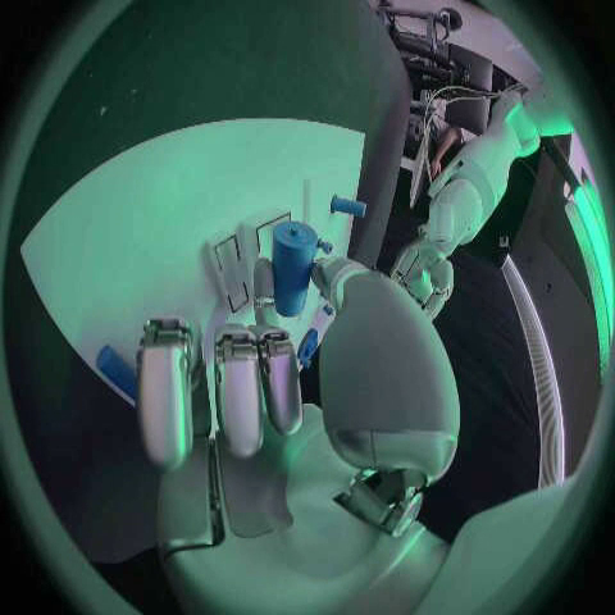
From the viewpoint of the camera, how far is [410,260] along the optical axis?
28.4 centimetres

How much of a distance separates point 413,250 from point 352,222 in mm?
125

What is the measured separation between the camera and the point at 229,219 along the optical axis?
0.120 meters

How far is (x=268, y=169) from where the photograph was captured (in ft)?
0.421

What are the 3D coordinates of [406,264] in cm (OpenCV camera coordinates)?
(19.7, -6.4, 28.8)

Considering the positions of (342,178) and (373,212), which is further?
(373,212)

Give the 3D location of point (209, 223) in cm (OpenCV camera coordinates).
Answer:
(-6.8, -4.8, 10.8)

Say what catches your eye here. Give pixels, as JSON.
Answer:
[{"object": "upright blue cylinder", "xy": [291, 265]}]

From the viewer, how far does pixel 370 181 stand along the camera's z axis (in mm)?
315

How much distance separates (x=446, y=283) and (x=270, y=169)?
292 mm

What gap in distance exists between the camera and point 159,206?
0.076 meters

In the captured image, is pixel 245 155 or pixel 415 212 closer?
pixel 245 155

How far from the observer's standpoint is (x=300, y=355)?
33.8cm

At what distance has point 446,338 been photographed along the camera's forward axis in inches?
34.36

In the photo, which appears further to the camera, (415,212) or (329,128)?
(415,212)

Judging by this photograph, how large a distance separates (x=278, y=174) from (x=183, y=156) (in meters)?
0.085

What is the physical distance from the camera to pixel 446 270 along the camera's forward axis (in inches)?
9.14

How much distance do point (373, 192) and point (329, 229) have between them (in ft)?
0.681
